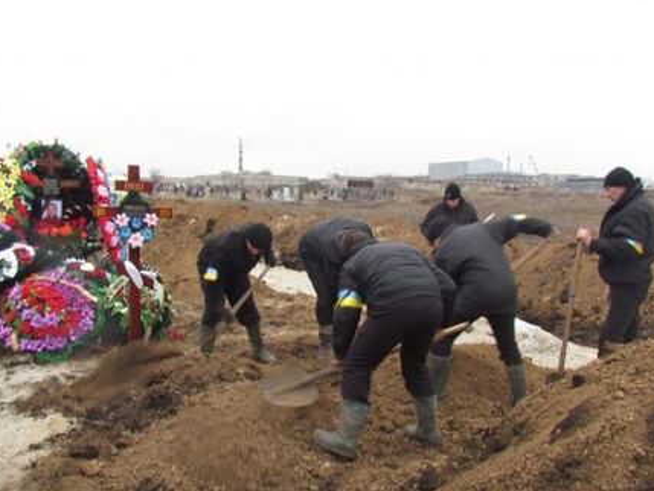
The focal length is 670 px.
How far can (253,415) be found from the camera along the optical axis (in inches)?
167

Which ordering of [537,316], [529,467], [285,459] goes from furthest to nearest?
1. [537,316]
2. [285,459]
3. [529,467]

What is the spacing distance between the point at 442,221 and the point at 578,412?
3.84 metres

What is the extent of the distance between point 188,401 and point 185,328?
336 cm

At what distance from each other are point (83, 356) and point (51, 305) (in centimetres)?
59

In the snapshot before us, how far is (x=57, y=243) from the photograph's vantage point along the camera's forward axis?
8.85 metres

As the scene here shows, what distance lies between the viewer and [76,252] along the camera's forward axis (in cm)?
907

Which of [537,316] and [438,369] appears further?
[537,316]

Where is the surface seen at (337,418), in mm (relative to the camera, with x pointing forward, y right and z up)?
(4597, 74, -1199)

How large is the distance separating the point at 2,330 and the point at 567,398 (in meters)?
5.23

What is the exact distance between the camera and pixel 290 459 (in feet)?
13.0

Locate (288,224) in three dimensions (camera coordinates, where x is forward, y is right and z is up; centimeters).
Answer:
(1889, -108, 58)

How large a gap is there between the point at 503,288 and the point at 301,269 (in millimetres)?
10720

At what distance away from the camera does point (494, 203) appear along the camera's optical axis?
37.4 m

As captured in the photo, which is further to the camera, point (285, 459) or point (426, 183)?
point (426, 183)

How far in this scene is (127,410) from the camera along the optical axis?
193 inches

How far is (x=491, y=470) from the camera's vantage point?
348 centimetres

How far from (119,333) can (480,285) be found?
3.88 metres

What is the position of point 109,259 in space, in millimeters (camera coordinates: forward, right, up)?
(7564, -2475, -166)

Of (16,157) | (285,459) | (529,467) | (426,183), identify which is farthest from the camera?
(426,183)

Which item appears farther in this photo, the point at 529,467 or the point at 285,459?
the point at 285,459

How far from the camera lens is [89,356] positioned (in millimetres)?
6656

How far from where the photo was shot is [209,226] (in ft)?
60.6
